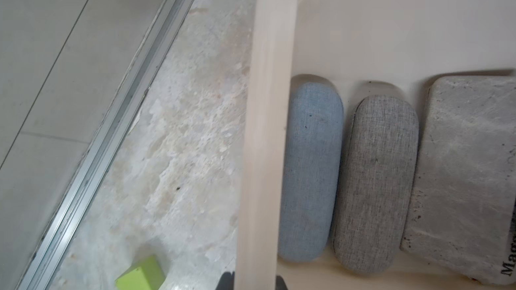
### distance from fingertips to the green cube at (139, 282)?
Roughly 17.2 centimetres

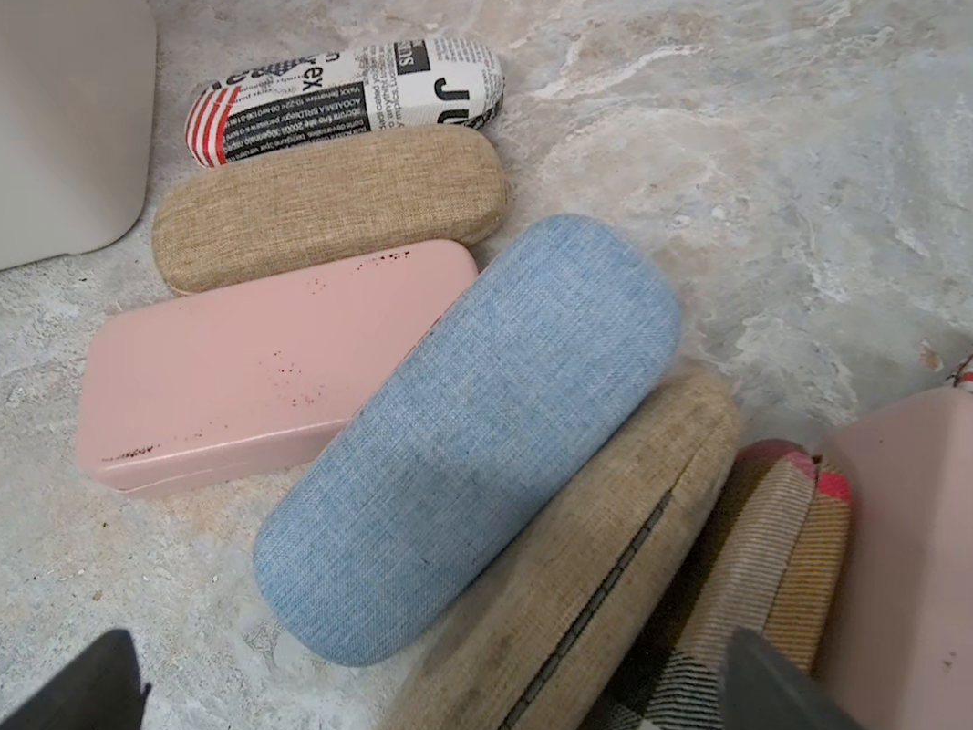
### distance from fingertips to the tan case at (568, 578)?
Roughly 7.7 centimetres

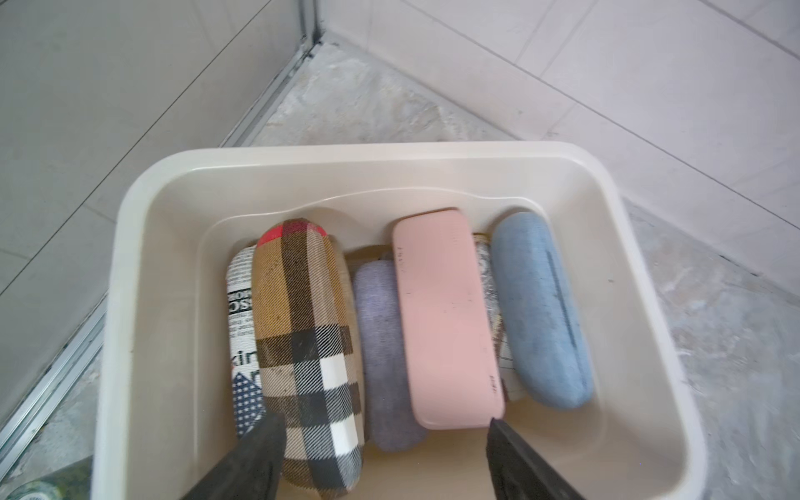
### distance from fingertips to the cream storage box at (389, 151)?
Roughly 15.8 centimetres

